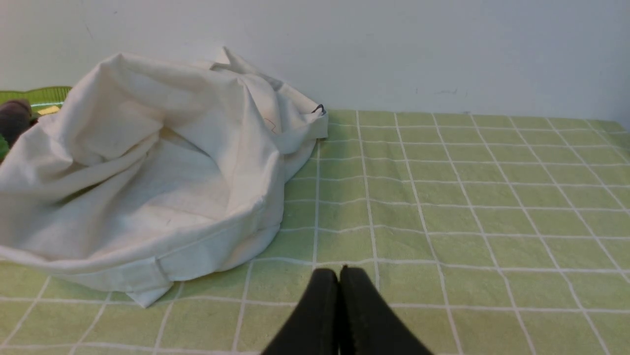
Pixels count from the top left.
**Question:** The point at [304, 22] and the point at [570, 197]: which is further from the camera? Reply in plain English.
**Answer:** The point at [304, 22] sits farther back.

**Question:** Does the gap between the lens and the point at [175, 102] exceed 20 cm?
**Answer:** yes

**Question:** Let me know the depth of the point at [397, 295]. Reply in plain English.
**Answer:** Its depth is about 30.6 cm.

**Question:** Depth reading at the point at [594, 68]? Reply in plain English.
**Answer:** The camera is 49.7 cm from the point at [594, 68].

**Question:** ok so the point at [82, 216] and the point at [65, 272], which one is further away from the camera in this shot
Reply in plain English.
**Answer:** The point at [82, 216] is more distant.

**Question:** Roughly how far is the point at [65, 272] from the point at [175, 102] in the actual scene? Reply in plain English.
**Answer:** Around 16.4 cm, point to point.

